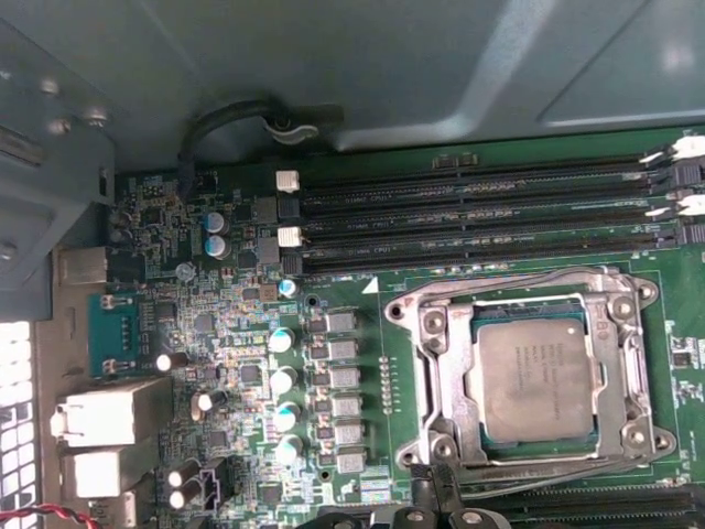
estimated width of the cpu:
1.7 in
